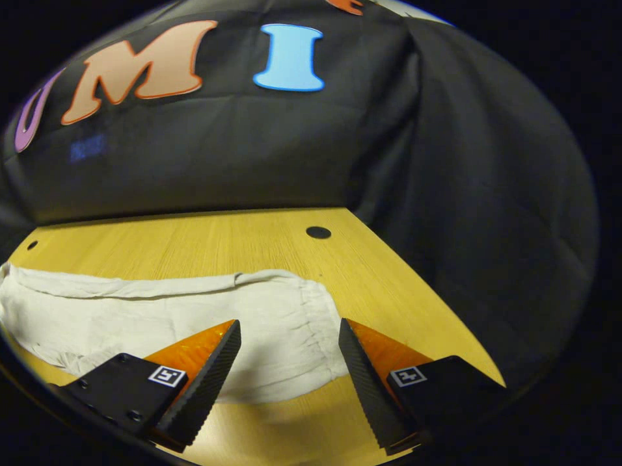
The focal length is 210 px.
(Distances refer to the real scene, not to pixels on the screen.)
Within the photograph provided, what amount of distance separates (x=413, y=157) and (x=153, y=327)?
791mm

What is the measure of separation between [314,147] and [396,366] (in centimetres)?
47.4

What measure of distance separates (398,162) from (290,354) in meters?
0.650

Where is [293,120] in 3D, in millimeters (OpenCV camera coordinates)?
(-31, -274, 387)

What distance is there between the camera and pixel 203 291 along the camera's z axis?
0.238 meters

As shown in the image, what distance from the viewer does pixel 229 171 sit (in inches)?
16.23

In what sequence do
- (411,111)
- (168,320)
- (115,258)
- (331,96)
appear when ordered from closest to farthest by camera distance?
(168,320) < (115,258) < (331,96) < (411,111)

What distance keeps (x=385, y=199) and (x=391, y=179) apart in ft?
0.257

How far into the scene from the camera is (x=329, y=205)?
58.0 cm

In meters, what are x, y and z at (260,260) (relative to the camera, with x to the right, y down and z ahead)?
(-0.083, 0.053, 0.336)

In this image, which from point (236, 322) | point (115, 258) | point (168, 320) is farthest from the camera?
point (115, 258)

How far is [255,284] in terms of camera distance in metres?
0.271

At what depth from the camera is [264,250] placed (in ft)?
1.202

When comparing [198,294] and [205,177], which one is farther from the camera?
[205,177]

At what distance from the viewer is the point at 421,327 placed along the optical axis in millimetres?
240

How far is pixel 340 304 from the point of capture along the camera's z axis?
27.2 centimetres

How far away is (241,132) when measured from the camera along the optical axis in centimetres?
36.8

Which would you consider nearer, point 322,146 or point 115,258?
point 115,258

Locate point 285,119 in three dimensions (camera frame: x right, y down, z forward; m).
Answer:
(-0.047, -0.274, 0.381)

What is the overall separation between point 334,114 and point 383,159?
0.781 ft

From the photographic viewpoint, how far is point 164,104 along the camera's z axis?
0.264m

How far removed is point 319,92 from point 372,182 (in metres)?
0.338

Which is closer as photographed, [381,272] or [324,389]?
[324,389]
